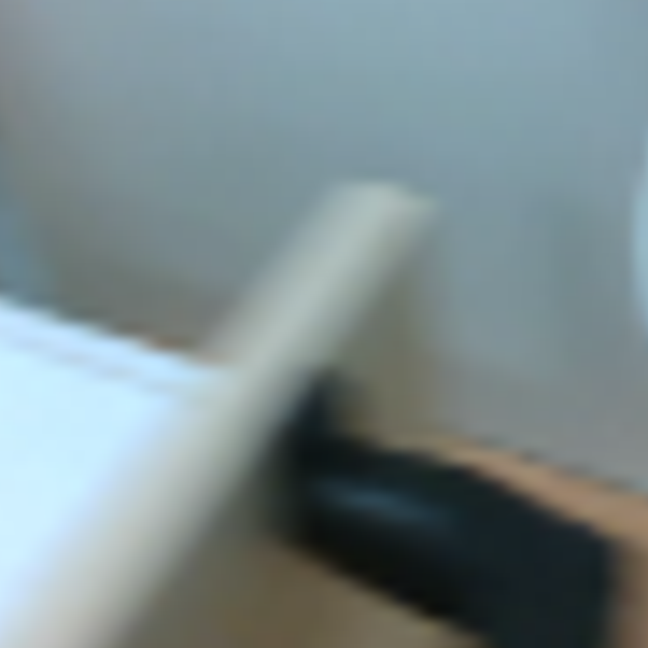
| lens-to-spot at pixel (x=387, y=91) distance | 13 inches |
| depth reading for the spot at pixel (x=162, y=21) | 14 inches |
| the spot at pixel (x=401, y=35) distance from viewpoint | 12 inches |
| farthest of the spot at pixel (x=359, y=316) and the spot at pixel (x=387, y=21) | The spot at pixel (x=387, y=21) |
